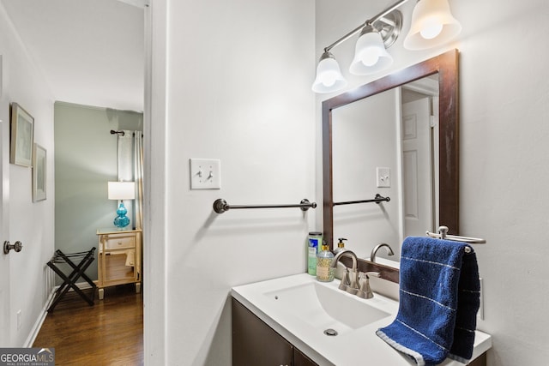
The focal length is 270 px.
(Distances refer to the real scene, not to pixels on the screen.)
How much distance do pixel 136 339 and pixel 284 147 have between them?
2.21 m

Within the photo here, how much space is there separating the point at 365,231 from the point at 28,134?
2.65 metres

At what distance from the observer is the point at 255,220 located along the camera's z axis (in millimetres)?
1271

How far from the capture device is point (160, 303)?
3.46ft

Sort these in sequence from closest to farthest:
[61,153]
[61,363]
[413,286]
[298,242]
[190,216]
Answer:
1. [413,286]
2. [190,216]
3. [298,242]
4. [61,363]
5. [61,153]

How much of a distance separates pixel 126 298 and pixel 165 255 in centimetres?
281

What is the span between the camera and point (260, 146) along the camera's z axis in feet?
4.25

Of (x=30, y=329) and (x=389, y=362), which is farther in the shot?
(x=30, y=329)

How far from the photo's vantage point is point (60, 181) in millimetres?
3449

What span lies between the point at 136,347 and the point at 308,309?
6.06ft

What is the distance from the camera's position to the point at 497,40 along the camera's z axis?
790mm

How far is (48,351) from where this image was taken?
1.73 metres

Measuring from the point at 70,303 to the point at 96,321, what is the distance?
69cm

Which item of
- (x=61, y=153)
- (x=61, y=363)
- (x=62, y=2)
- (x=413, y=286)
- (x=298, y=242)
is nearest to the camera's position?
(x=413, y=286)

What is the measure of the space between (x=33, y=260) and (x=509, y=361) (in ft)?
10.7

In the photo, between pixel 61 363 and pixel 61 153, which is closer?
pixel 61 363

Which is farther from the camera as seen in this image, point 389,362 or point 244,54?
point 244,54

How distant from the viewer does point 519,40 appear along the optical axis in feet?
2.45

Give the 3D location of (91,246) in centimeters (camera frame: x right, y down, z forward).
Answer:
(-243, 84, 362)

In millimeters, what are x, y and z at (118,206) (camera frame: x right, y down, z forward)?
(-2136, 318, 3744)

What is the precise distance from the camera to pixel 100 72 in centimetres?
265

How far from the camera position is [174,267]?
109cm

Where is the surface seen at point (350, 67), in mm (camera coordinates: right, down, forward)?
(329, -502, 1182)
